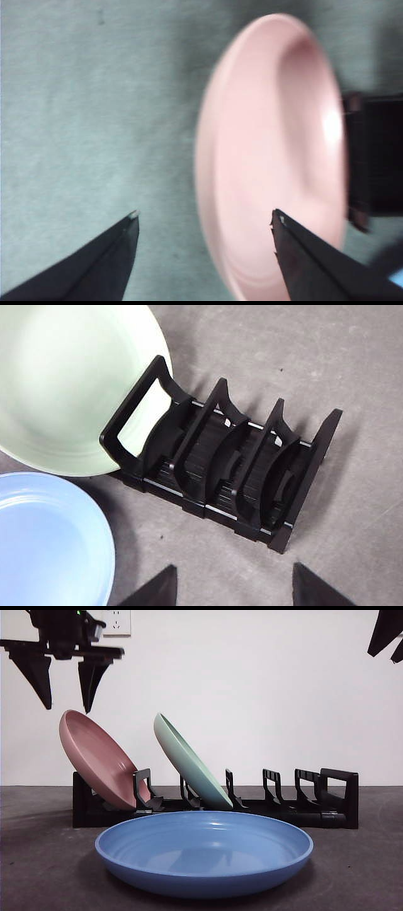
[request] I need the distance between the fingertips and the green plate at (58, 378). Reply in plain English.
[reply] Roughly 29.9 cm.
